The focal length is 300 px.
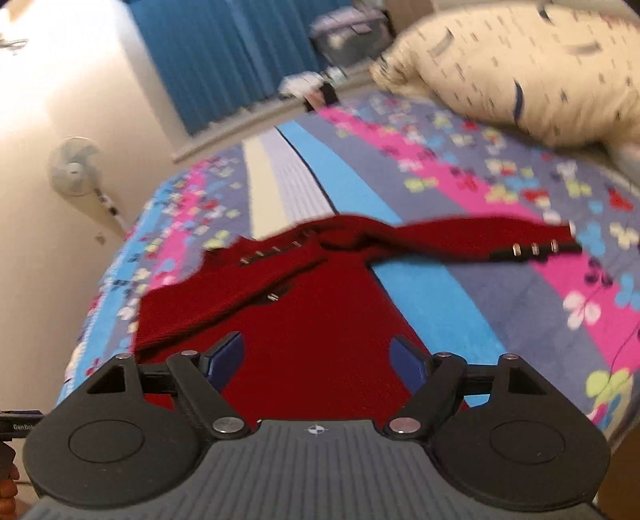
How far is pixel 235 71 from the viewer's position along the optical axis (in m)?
2.15

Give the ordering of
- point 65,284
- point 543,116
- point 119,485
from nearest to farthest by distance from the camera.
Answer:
point 119,485 < point 543,116 < point 65,284

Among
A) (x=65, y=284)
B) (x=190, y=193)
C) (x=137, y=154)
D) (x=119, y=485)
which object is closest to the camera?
(x=119, y=485)

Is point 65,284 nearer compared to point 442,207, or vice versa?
point 442,207

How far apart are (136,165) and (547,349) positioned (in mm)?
2393

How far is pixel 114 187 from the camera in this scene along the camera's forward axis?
183.3cm

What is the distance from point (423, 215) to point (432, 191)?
0.316 feet

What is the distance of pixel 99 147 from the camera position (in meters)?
1.63

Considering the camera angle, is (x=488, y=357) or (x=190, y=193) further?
(x=190, y=193)

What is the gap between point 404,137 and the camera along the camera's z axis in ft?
2.93

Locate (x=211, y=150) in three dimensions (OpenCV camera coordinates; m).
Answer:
(-0.765, -0.855, 1.975)

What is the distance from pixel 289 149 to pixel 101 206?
1642 millimetres

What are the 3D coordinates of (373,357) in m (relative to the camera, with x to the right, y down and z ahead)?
(0.069, 0.109, 0.351)

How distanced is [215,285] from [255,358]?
0.664 feet

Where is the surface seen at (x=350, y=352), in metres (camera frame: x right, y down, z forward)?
(0.042, 0.107, 0.367)

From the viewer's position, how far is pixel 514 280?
0.37 m

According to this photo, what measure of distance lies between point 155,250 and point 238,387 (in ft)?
2.25

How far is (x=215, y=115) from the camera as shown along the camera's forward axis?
2.37 meters

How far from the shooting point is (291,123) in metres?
1.53

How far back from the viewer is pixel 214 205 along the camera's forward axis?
961 millimetres

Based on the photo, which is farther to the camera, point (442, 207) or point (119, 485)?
point (442, 207)

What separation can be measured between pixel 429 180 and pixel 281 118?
5.416 ft

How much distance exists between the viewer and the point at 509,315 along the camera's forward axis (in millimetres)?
334
